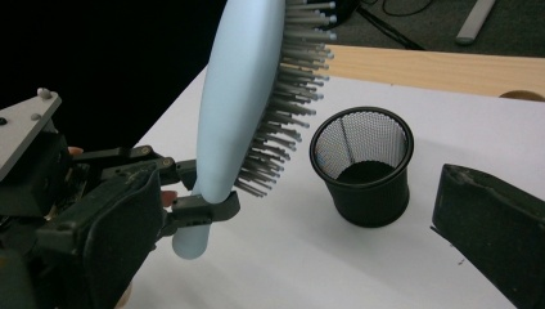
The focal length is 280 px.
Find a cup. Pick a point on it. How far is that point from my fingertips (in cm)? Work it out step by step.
Where the fingertips would meet: at (293, 170), depth ≈ 11.2 cm
Cup: at (361, 143), depth ≈ 31.2 cm
Forward = object depth − fingertip depth = 31.2 − 11.2 = 20.0 cm
Right of the fingertips ≈ 9.2 cm
Down from the fingertips ≈ -1.8 cm
Distance = √(forward² + right² + down²) = √(20.0² + 9.2² + (-1.8)²) = 22.1 cm
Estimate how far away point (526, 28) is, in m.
1.13
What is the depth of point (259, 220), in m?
0.36
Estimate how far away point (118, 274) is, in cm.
6.3
